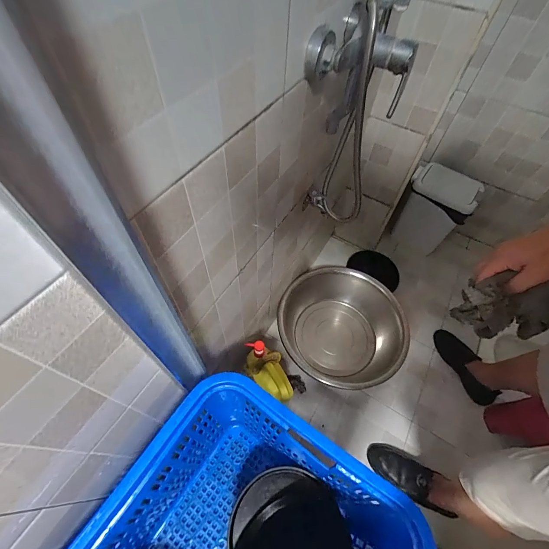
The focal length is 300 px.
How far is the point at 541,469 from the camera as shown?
45.3cm

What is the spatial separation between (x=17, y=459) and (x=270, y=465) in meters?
0.602

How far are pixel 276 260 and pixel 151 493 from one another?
2.456ft

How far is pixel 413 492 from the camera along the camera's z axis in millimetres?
828

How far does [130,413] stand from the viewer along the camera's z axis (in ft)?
1.638

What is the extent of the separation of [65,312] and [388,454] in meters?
1.008

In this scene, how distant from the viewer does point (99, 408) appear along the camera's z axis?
410 mm

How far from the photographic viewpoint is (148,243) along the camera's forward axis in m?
0.343

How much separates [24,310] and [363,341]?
44.26 inches

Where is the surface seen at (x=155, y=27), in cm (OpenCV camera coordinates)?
(-10.0, -20.6, 25.2)

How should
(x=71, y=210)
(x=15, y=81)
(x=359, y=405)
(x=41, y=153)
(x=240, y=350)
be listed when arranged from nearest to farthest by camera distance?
(x=15, y=81) → (x=41, y=153) → (x=71, y=210) → (x=240, y=350) → (x=359, y=405)

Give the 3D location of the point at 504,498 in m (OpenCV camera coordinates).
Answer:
(0.369, 0.360, 0.482)

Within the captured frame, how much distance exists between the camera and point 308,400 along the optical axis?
3.417 feet

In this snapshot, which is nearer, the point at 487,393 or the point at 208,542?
the point at 208,542

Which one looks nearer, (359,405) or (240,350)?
(240,350)

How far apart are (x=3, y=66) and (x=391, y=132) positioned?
1012 millimetres

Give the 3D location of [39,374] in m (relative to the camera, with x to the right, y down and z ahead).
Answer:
(-0.229, 0.098, 0.293)

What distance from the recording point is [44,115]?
0.623 feet

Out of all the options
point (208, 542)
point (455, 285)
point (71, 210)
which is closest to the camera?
point (71, 210)

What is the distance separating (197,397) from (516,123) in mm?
1277

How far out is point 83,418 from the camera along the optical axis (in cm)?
38.9

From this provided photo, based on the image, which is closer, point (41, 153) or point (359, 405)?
point (41, 153)

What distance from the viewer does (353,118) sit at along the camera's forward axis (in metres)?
0.629
